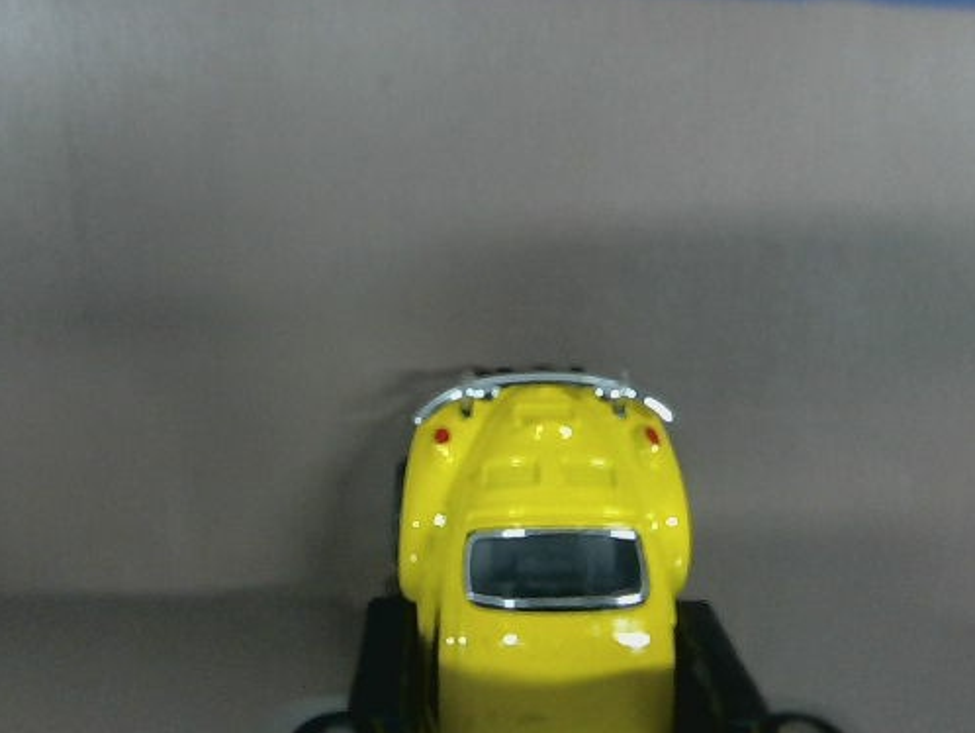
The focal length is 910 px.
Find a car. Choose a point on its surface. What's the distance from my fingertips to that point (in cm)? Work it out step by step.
Where the fingertips would meet: pixel (537, 654), depth ~ 16.0 cm
Car: pixel (543, 532), depth ~ 12.9 cm
Ahead = object depth - fingertip depth = 12.9 - 16.0 = -3.1 cm
Right of the fingertips ~ -0.2 cm
Down from the fingertips ~ -2.9 cm
Distance = sqrt(ahead**2 + right**2 + down**2) = sqrt((-3.1)**2 + (-0.2)**2 + (-2.9)**2) = 4.2 cm
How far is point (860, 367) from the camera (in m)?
0.160
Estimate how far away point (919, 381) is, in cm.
16.1
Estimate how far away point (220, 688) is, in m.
0.170
